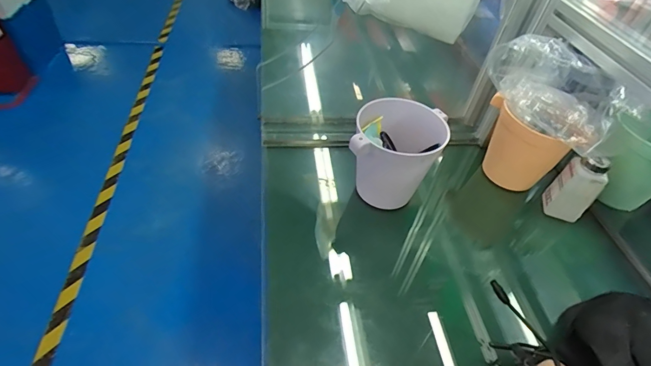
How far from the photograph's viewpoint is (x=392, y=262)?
4.337 ft

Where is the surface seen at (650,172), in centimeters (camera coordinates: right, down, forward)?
(52.1, -1.7, 59.2)

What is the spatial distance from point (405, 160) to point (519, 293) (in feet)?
1.716

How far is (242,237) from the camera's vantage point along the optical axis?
1452mm

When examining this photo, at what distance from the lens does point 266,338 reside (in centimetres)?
46.7

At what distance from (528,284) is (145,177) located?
4.480 ft

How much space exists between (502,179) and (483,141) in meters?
0.097

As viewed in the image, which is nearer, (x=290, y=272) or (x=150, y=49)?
(x=290, y=272)

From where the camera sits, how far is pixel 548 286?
932 millimetres

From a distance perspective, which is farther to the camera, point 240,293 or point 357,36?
point 357,36

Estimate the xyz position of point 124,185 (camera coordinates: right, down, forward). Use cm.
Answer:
(-78.5, 0.8, 144.3)

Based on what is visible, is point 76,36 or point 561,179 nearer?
point 561,179

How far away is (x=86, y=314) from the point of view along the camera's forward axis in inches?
47.61

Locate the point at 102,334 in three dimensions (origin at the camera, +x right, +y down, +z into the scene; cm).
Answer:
(-71.6, 48.6, 118.9)

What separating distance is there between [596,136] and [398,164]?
0.931ft

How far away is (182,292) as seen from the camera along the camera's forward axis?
133.8 centimetres

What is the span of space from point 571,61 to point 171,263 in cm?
132.9

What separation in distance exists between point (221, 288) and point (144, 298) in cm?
26.1

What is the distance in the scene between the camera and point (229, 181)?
62.50 inches

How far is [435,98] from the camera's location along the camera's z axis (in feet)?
5.166

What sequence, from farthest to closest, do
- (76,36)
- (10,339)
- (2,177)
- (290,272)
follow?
(76,36)
(2,177)
(10,339)
(290,272)

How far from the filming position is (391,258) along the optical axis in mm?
1319

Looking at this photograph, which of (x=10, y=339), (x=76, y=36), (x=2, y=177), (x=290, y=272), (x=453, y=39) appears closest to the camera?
(x=290, y=272)
